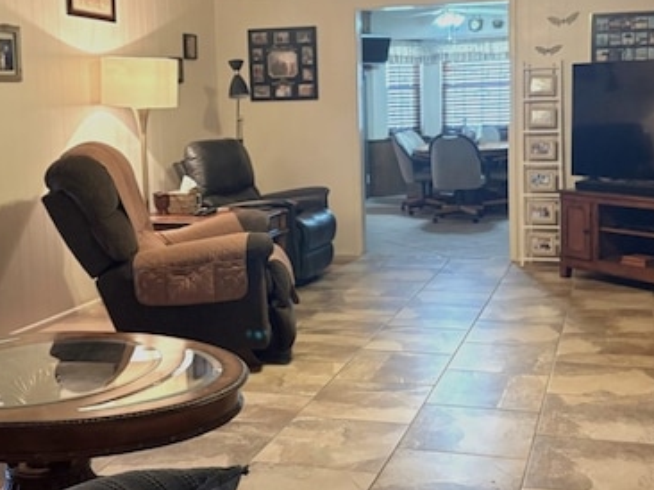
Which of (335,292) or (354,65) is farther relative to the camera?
(354,65)

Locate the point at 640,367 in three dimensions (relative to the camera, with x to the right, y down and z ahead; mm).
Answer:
(1389, 539, 3979)

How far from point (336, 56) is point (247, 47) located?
729 mm

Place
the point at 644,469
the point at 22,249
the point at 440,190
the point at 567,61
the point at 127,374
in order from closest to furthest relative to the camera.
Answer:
the point at 127,374, the point at 644,469, the point at 22,249, the point at 567,61, the point at 440,190

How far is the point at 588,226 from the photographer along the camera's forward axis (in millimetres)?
5616

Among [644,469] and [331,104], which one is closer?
[644,469]

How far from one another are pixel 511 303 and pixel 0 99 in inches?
119

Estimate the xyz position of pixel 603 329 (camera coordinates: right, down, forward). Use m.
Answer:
(1.42, 0.43, 4.60)

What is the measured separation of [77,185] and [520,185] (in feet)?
11.5

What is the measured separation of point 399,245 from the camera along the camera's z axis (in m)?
7.26

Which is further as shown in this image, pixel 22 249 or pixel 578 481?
pixel 22 249

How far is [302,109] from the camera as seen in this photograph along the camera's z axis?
22.5 feet

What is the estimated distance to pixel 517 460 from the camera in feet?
9.99

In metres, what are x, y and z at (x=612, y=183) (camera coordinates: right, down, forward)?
(1.82, -0.39, 5.66)

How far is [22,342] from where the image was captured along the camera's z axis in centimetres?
291

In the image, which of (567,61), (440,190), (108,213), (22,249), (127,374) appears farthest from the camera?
(440,190)

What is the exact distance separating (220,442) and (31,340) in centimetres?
78

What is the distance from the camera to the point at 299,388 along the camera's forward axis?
384cm

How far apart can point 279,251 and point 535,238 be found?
101 inches

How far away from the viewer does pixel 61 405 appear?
2.19 m

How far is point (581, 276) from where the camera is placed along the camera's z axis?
5.86 meters

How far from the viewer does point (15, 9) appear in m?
4.63

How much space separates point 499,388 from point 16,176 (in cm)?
270
